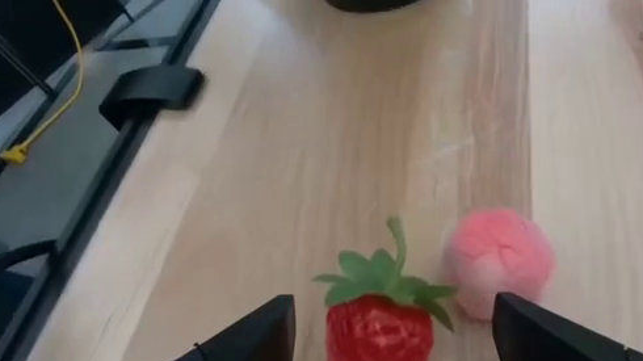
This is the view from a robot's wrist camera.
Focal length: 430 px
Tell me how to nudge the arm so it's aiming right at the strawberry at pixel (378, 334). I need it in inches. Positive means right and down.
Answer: -0.1, 0.5
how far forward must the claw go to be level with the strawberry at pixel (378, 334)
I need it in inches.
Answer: 0.3
